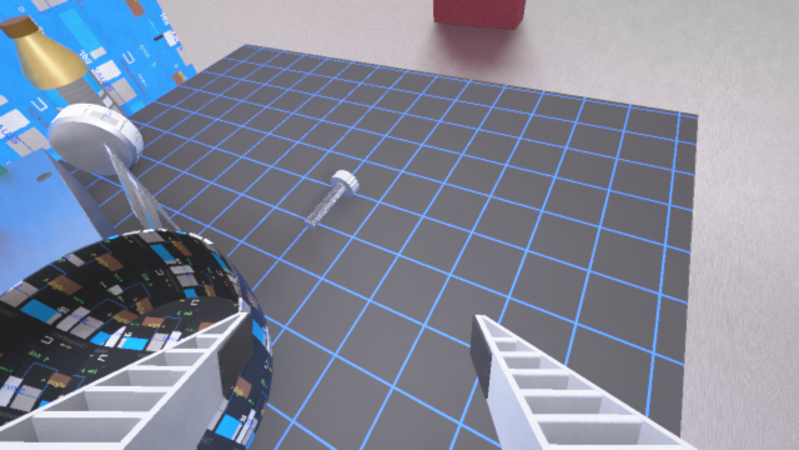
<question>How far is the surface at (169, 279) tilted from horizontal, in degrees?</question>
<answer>77°</answer>
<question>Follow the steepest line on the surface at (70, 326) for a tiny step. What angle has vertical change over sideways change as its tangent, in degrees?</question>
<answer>79°</answer>
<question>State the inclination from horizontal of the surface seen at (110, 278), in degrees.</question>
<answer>84°</answer>
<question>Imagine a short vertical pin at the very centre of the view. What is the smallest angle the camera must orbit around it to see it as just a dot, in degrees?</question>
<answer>40°</answer>
